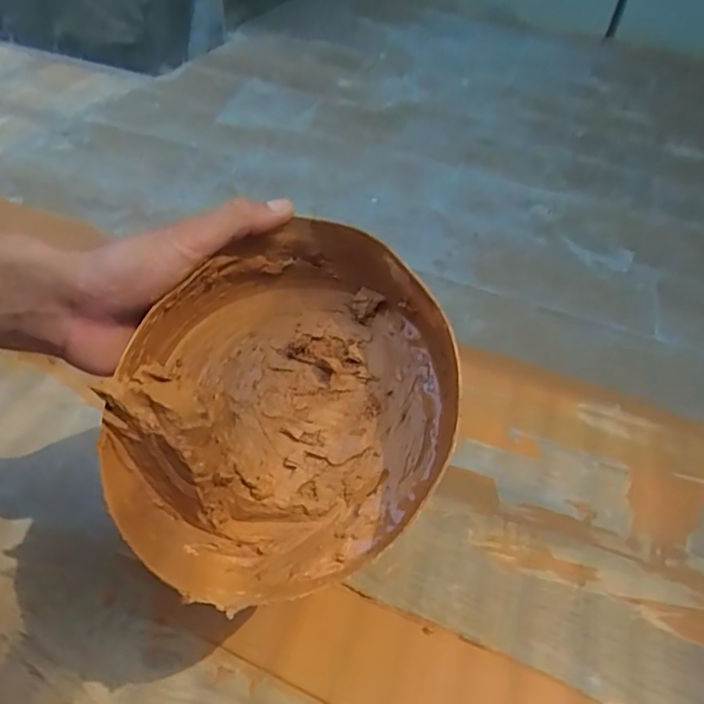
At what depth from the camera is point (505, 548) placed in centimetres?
46.5

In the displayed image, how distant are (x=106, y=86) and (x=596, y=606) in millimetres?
1538

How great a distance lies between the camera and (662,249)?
33.04 inches

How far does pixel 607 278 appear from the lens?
766 millimetres

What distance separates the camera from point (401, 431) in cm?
31.0

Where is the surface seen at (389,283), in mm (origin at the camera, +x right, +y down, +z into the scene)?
(21, -38, 324)

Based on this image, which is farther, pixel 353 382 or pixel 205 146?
pixel 205 146

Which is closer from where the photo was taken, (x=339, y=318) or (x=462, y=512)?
(x=339, y=318)

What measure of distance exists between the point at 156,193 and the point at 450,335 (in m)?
0.650

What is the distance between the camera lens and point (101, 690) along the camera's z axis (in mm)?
366

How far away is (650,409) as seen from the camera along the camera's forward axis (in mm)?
599

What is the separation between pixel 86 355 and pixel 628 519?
437 millimetres

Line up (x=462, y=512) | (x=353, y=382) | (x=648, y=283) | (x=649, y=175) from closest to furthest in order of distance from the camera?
(x=353, y=382)
(x=462, y=512)
(x=648, y=283)
(x=649, y=175)

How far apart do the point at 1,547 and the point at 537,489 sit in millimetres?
421

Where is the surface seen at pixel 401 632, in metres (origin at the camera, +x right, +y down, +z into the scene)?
(0.034, 0.194, 0.406)

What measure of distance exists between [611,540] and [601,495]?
0.142ft

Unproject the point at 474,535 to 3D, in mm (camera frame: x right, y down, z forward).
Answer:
(98, 147, 470)

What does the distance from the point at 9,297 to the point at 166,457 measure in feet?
0.363

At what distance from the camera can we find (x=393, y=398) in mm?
319

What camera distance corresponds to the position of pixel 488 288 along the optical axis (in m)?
0.717

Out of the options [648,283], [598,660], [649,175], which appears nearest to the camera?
[598,660]

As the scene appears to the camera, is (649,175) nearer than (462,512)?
No

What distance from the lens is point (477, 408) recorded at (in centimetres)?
56.8
